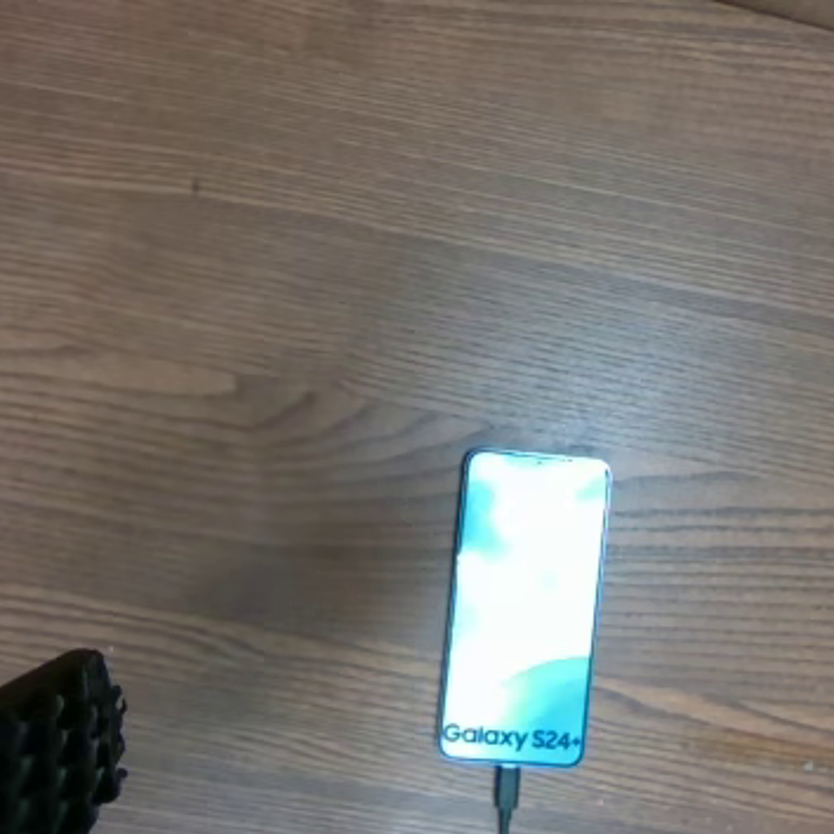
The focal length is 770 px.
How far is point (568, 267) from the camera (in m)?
0.408
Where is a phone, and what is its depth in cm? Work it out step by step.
Location: (533, 505)
Edge pixels: (508, 764), (539, 455)
Apparent span = √((539 - 508)² + (764 - 455)²) = 311 px
Physical span ≈ 15.7 cm
Distance = focal length · physical span / apparent span = 770 · 15.7 / 311 = 38.9 cm
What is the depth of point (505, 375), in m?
0.403
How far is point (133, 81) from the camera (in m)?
0.390
